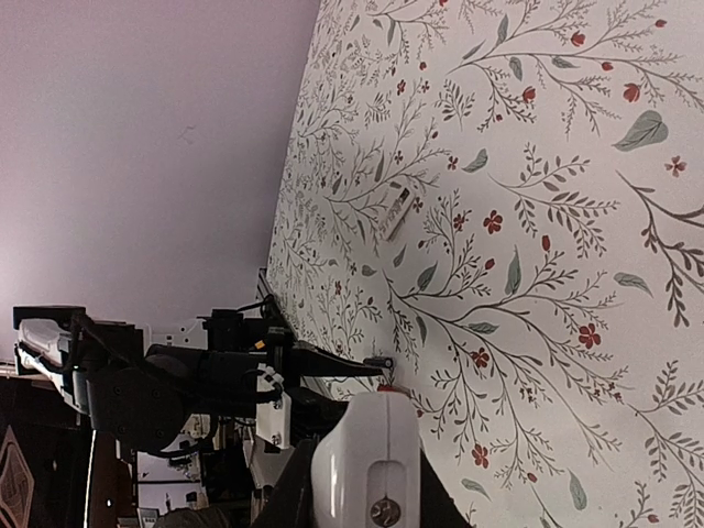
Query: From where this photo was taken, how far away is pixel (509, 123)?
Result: 23.6 cm
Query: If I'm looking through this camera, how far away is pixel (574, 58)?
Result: 18.3 cm
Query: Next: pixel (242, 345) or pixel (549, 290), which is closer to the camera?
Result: pixel (549, 290)
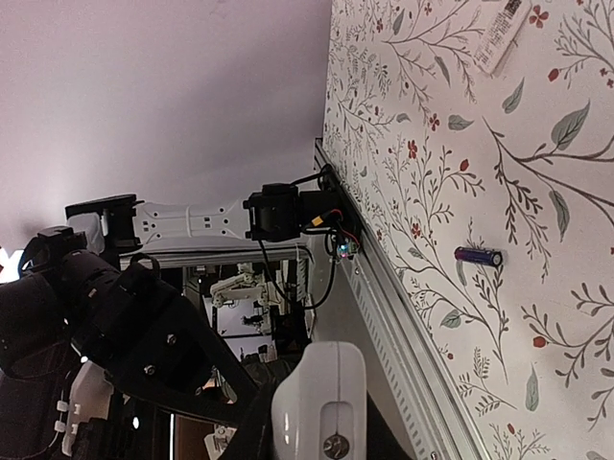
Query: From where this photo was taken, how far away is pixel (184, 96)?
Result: 59.1 cm
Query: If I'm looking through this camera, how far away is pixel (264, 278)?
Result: 142.4 cm
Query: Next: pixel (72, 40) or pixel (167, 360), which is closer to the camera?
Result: pixel (167, 360)
